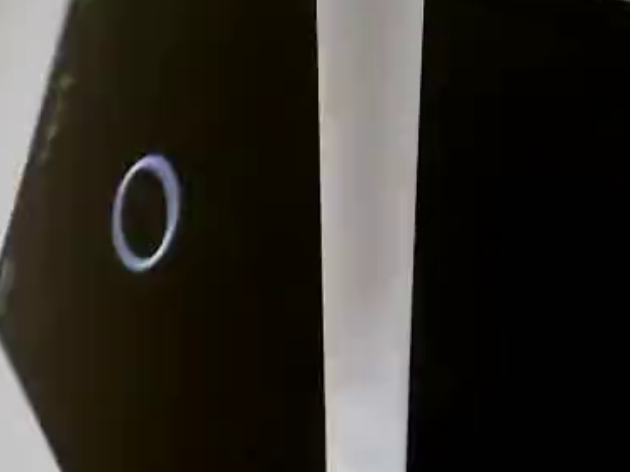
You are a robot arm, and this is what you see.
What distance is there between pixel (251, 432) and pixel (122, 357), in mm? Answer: 68 mm
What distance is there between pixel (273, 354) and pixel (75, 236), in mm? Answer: 121 mm
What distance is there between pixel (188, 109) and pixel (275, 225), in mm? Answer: 55 mm
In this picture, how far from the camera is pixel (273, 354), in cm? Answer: 14.2 cm
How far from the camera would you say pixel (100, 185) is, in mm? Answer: 214 mm
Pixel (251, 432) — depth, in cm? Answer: 14.2 cm
